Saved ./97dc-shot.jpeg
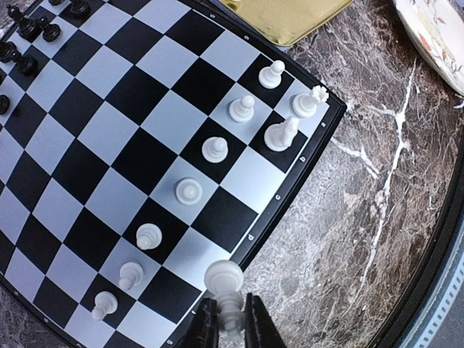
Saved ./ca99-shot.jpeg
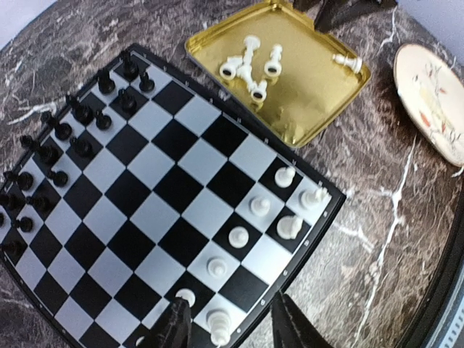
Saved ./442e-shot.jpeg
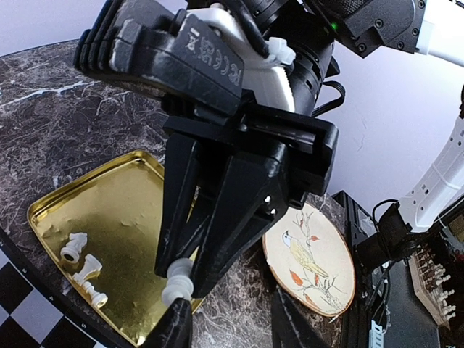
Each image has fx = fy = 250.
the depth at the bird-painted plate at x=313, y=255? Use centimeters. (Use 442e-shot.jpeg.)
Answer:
35.7
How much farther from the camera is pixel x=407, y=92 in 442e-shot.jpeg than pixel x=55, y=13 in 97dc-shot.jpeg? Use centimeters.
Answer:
29.0
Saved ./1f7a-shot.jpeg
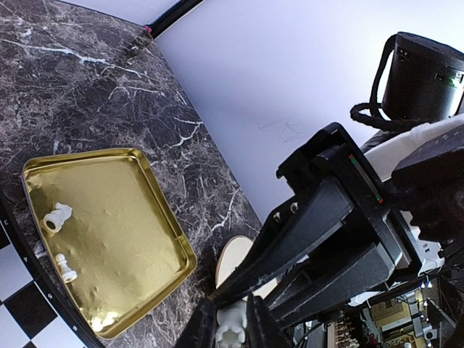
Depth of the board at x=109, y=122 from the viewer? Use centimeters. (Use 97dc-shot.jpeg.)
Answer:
14.7
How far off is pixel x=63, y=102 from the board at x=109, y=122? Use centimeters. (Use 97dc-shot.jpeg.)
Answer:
4.2
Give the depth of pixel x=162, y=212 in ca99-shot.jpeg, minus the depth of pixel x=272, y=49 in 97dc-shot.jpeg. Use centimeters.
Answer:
3.3
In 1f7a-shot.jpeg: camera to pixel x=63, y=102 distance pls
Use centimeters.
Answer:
24.7
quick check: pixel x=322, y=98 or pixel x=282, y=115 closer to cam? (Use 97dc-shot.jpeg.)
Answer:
pixel x=322, y=98
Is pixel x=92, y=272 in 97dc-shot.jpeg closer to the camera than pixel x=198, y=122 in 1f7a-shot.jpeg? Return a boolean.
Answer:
True
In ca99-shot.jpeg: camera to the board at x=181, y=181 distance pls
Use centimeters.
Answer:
20.8
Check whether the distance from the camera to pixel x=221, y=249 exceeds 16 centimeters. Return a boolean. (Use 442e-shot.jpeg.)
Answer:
False
